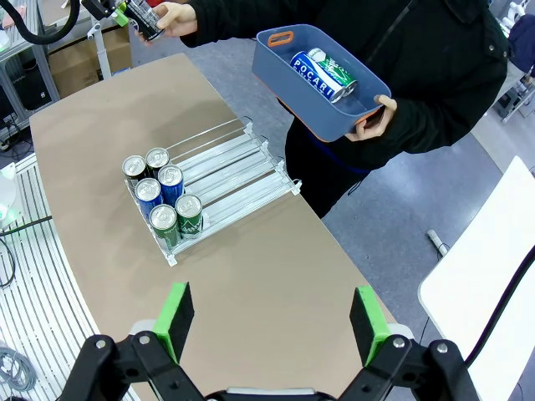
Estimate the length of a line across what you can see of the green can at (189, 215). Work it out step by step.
True size ≈ 4.7 cm
Edges: (177, 215), (201, 215)
Size in the image = 201 − 177 = 24 px
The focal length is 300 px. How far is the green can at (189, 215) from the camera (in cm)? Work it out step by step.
Distance = focal length × true size ÷ size in the image = 300 × 4.7 ÷ 24 = 58.8 cm
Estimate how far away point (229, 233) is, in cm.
70.4
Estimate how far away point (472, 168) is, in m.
2.383
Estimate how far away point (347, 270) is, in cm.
71.7
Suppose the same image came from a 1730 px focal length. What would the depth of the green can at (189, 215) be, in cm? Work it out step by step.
Distance = focal length × true size ÷ size in the image = 1730 × 4.7 ÷ 24 = 338.8 cm
